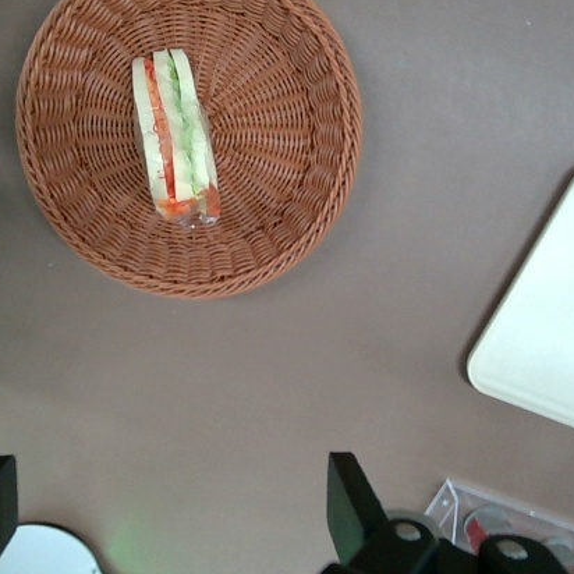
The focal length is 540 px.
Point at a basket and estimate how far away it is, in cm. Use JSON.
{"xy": [282, 206], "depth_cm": 51.7}
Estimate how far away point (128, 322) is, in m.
0.572
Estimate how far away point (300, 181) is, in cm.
51.1
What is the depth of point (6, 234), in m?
0.545
